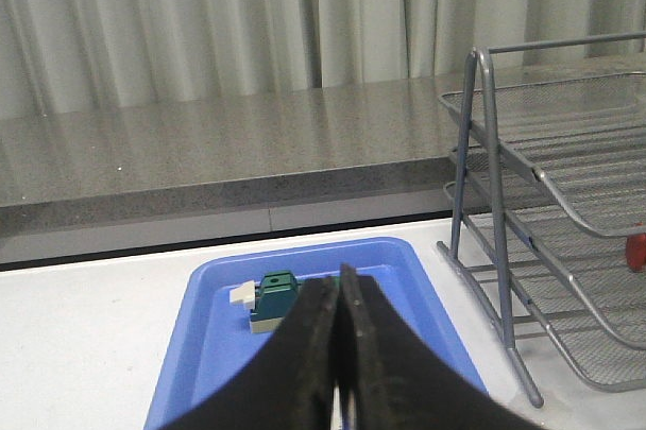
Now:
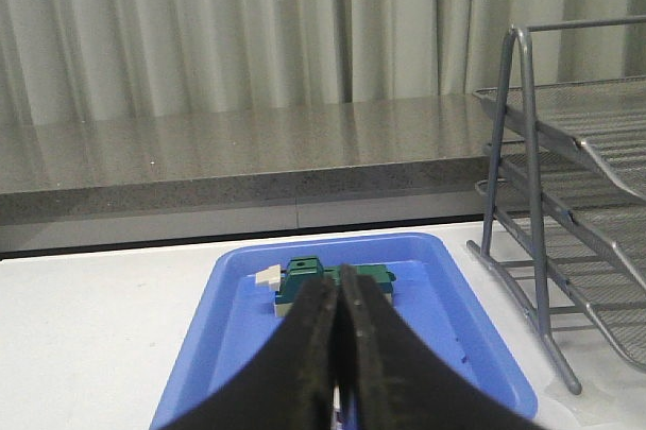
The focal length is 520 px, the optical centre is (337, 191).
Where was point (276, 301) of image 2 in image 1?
[251, 318]
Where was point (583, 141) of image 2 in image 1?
[542, 174]
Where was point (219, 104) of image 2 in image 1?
[186, 92]
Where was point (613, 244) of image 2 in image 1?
[569, 276]
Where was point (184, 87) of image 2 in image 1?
[149, 77]
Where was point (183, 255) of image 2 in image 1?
[156, 265]
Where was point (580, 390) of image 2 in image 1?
[542, 403]
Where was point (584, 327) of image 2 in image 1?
[545, 334]
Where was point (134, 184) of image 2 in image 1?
[102, 195]
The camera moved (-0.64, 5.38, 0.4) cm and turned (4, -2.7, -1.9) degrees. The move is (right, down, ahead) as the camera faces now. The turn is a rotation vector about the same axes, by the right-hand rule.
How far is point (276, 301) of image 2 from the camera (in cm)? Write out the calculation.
Match in image 1: (251, 318)
Lens distortion: small
Corrected for the turn = (251, 318) rotated by (-4, 2.7, 1.9) degrees = (270, 354)
Disparity in y = 354 − 301 = 53 px
Pixels from centre = 354 − 191 = 163 px
Depth = (focal length × move down − pixels from centre × move ahead) / disparity = (520 × 5.38 − 163 × 0.4) / 53 = (2797.6 − 65.2) / 53 = 2732.4 / 53 = 51.6 cm
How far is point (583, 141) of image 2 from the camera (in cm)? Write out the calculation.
Match in image 1: (542, 174)
Lens distortion: small
Corrected for the turn = (542, 174) rotated by (-4, 2.7, 1.9) degrees = (571, 218)
Disparity in y = 218 − 141 = 77 px
Pixels from centre = 218 − 191 = 27 px
Depth = (focal length × move down − pixels from centre × move ahead) / disparity = (520 × 5.38 − 27 × 0.4) / 77 = (2797.6 − 10.8) / 77 = 2786.8 / 77 = 36.2 cm
